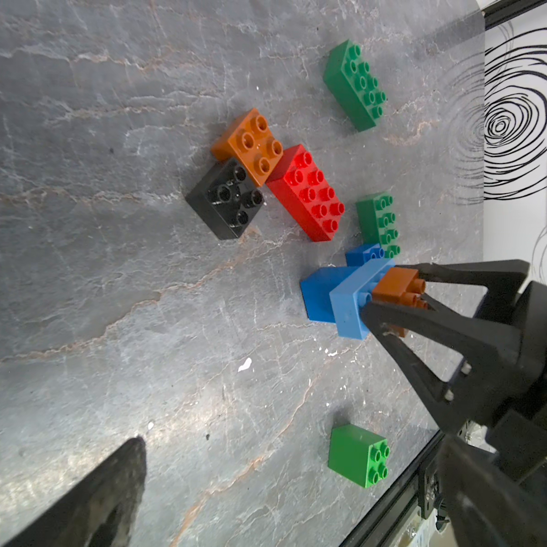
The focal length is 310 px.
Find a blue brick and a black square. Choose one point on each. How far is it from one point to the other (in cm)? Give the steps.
Blue brick: at (349, 297), depth ≈ 19.7 cm
Black square: at (224, 198), depth ≈ 16.8 cm
Difference in the image plane ≈ 9.1 cm
Depth difference = 19.7 − 16.8 = 2.9 cm
Total distance = √(difference in the image plane² + depth difference²) = √(9.1² + 2.9²) = 9.6 cm
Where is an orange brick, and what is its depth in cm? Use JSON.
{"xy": [245, 141], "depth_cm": 17.9}
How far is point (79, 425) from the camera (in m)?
0.14
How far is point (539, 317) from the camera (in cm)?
15.0
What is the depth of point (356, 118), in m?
0.29
